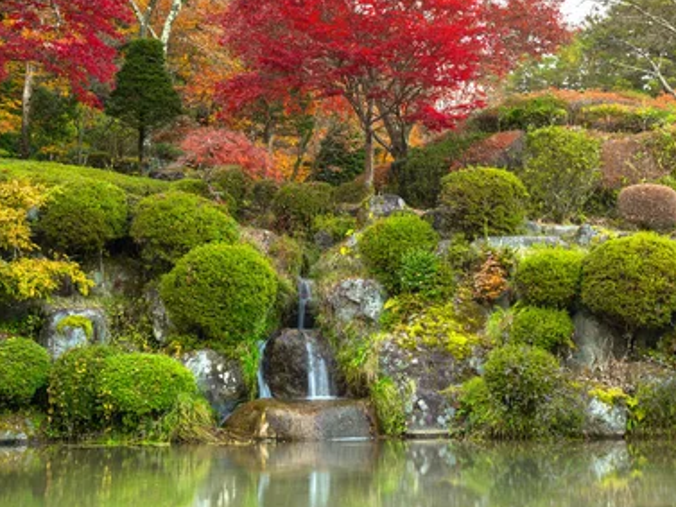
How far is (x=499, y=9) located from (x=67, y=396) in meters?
11.4

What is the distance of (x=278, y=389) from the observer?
1182cm

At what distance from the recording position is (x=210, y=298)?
1116cm

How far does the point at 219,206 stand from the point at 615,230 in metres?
6.31

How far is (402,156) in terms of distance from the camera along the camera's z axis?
663 inches

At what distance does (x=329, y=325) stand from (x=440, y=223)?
8.66 ft

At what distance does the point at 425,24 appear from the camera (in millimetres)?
13400

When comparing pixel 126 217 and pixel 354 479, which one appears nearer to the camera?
pixel 354 479

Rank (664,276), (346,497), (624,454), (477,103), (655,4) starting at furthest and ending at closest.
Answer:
1. (655,4)
2. (477,103)
3. (664,276)
4. (624,454)
5. (346,497)

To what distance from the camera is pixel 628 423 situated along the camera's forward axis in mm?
10455

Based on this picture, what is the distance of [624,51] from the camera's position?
30.9 meters

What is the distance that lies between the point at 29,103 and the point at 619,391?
1257 cm

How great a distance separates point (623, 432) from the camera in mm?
10428

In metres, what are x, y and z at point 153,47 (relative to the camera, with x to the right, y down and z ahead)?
(-3.47, -3.87, 16.09)

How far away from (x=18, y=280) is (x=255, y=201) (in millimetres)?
5444

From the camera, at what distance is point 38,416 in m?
10.3

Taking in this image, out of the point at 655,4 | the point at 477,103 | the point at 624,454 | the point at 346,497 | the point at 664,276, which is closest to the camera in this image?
the point at 346,497

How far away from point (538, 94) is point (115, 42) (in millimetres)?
9688

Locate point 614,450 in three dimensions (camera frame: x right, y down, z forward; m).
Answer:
(2.95, 2.11, 9.38)

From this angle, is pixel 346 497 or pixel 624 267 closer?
pixel 346 497

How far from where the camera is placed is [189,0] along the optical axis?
2366 centimetres

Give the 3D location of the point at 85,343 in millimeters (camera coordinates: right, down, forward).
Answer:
(-3222, 1139, 11077)

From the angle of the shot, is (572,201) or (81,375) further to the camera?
(572,201)
